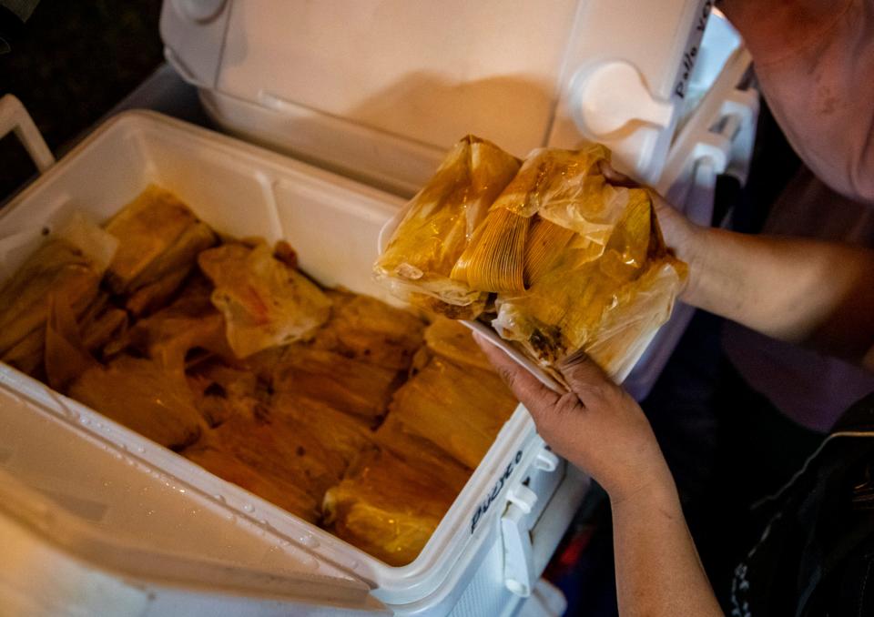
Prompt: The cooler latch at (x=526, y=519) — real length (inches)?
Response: 4.3 inches.

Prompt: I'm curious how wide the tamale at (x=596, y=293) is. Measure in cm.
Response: 7.2 centimeters.

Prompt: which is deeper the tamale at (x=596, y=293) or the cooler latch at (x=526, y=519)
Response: The cooler latch.

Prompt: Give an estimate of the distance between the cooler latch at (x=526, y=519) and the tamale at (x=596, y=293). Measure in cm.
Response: 22.0 centimeters.

